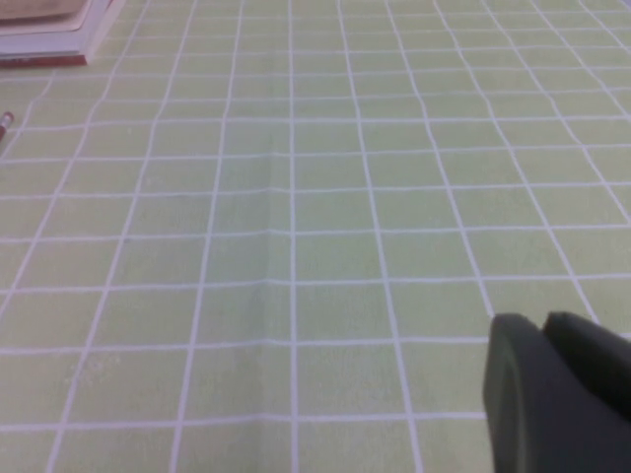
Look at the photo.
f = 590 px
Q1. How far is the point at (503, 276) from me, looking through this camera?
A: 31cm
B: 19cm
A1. A: 31cm

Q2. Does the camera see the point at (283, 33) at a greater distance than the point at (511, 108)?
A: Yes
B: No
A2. A: Yes

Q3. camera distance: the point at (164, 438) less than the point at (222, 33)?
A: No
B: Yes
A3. B: Yes

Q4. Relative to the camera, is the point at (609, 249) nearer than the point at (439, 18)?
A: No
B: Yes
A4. B: Yes

